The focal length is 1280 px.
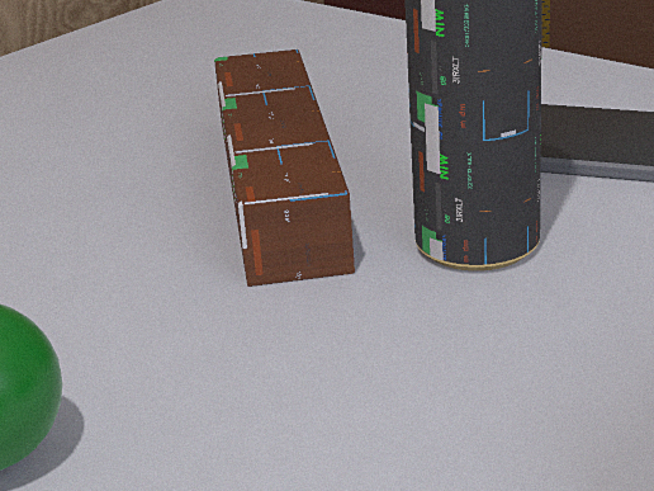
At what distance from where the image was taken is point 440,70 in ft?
1.602

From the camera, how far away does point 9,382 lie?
40.1 centimetres

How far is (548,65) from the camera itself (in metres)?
0.739

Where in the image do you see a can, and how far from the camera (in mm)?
(474, 90), 487 mm

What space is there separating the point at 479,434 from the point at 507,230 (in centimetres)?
11.4

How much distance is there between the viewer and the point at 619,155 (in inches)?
23.64

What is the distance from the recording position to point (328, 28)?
0.826m

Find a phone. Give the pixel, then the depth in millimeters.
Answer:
[640, 145], 609 millimeters

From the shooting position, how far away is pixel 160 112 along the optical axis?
2.338 ft

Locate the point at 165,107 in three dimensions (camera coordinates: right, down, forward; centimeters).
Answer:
(-9.0, -7.7, 71.9)

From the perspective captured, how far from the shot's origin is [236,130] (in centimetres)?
58.1

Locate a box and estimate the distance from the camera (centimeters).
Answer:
(283, 171), 53.6 centimeters

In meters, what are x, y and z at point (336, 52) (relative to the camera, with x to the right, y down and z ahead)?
(0.006, -0.118, 0.783)

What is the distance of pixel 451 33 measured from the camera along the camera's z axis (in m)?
0.479
